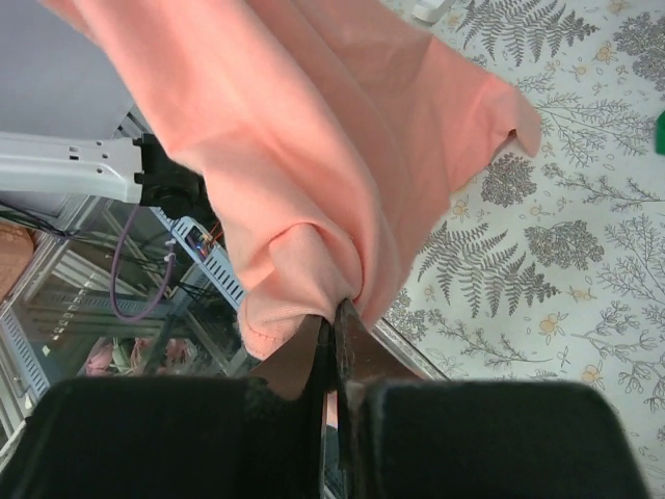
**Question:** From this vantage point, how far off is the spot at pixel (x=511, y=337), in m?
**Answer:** 0.421 m

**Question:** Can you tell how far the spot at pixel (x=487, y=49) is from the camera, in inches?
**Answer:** 19.5 in

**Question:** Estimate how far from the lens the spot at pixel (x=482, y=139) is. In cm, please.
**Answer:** 41.3 cm

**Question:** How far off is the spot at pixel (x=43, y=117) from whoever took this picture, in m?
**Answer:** 0.652 m

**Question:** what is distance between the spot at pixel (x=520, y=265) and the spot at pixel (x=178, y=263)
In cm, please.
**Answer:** 47.6 cm

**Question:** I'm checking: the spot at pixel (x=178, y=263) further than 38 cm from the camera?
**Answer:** yes

